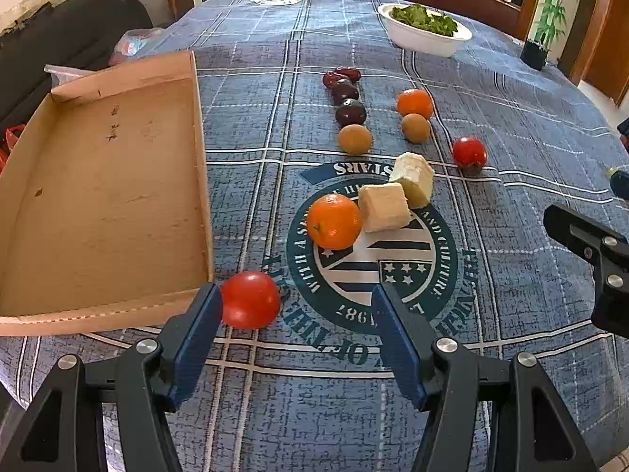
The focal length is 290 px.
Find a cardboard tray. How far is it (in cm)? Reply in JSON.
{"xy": [87, 194], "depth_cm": 20.5}
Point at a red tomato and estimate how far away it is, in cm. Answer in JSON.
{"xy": [250, 300], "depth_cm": 14.1}
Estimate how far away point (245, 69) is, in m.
0.33
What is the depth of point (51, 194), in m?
0.20
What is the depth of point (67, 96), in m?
0.28
